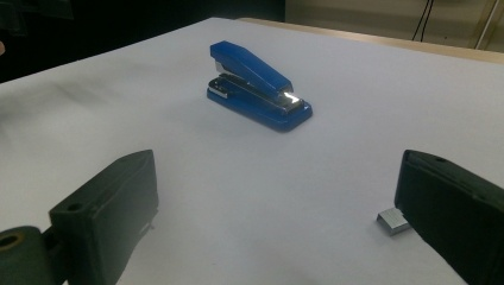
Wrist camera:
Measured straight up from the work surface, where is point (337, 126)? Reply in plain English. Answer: Point (337, 126) is 0.0 centimetres above the work surface.
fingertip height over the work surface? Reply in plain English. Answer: To bring its tips level with the work surface, the hand must descend 7.7 centimetres.
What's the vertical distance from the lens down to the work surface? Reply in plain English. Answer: The camera is 15.3 centimetres above the work surface.
